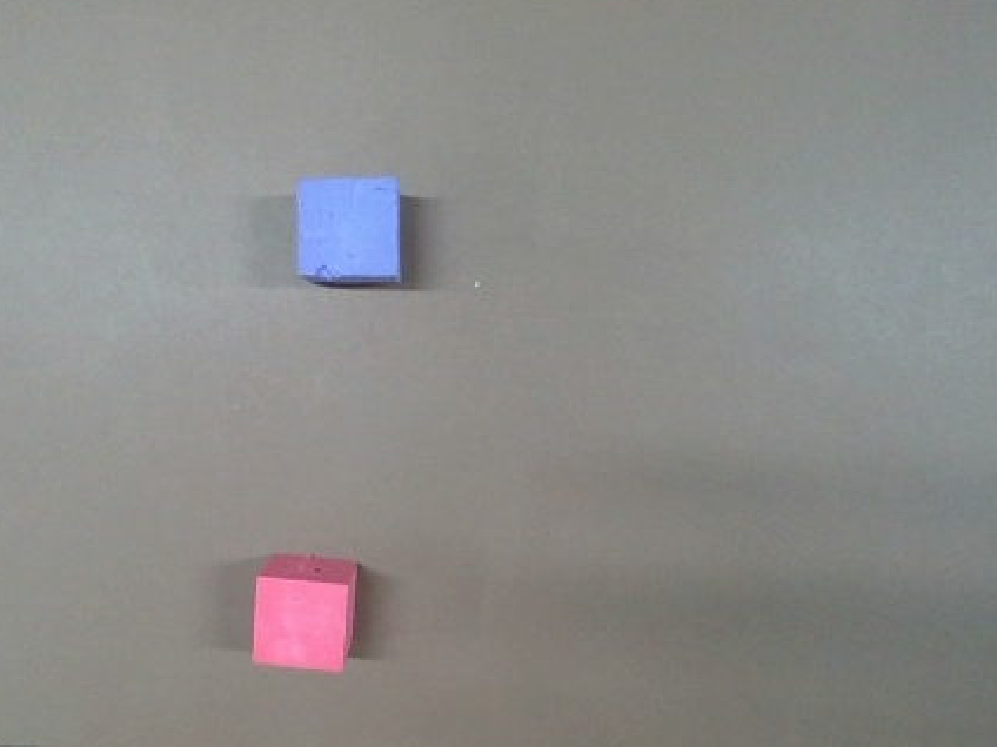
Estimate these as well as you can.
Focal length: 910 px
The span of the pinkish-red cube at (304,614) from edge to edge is seven centimetres.
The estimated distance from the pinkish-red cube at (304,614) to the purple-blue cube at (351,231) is twenty-four centimetres.
